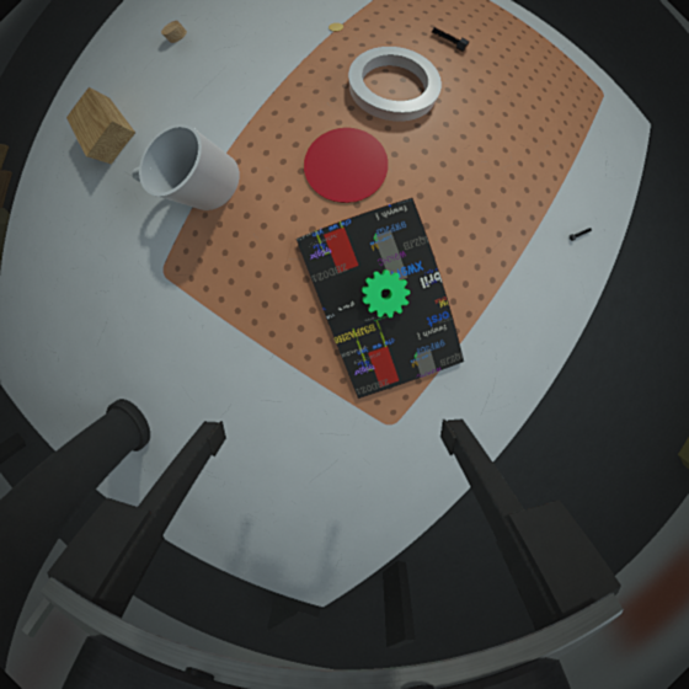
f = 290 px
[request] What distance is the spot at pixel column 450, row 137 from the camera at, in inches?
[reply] 10.4 inches
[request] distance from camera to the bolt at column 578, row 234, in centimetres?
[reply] 27.6 centimetres
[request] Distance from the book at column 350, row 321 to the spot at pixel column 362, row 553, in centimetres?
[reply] 41.5 centimetres
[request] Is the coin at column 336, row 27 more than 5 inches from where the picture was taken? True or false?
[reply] True
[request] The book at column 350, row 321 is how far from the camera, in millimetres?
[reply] 316 millimetres
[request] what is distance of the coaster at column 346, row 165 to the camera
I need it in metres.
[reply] 0.278 metres
